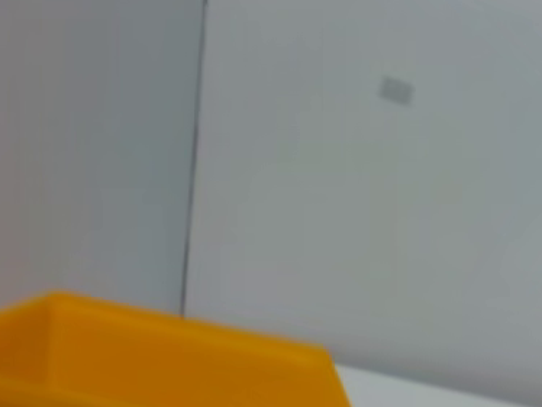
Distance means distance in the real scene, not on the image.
<question>Next, the distance between the point at column 21, row 264 and the point at column 232, row 216.</question>
<answer>293 millimetres</answer>
<question>Next, the distance between the point at column 73, row 283 and the point at column 163, row 371.</question>
<answer>215 millimetres</answer>
<question>Next, the distance between the point at column 405, row 162 and the point at column 36, row 288.</question>
<answer>365 millimetres</answer>
<question>Less than 2000 millimetres from the camera: is that where the point at column 73, row 283 is?</question>
<answer>yes</answer>
<question>Compute the depth of the point at column 405, row 162 in camera coordinates.</question>
<answer>841 millimetres</answer>
